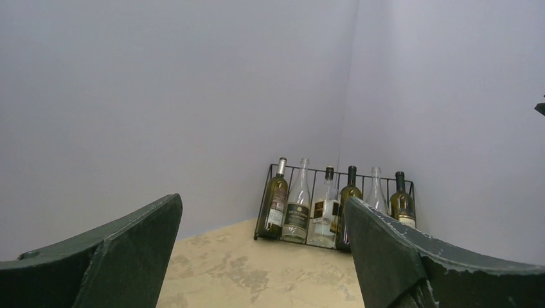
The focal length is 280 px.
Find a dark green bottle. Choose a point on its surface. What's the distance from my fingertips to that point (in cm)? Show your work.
Where the fingertips would meet: at (262, 201), depth ≈ 14.8 cm
Dark green bottle: at (271, 214), depth ≈ 90.4 cm
Ahead = object depth - fingertip depth = 90.4 - 14.8 = 75.6 cm
Right of the fingertips ≈ -0.7 cm
Down from the fingertips ≈ 16.9 cm
Distance = √(ahead² + right² + down²) = √(75.6² + (-0.7)² + 16.9²) = 77.5 cm
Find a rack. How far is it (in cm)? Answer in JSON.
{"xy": [292, 169], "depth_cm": 108.3}
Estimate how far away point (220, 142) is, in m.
0.907
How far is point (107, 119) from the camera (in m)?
0.712
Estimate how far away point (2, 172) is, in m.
0.623
